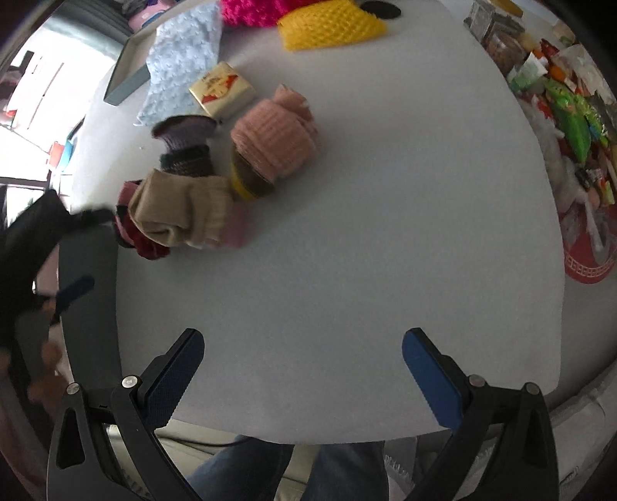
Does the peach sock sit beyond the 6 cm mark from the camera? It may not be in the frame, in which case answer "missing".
Yep.
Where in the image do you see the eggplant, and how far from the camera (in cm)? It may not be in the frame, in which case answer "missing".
missing
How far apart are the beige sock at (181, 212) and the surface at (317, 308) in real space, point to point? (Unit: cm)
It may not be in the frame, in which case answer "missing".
Estimated: 12.9 cm.
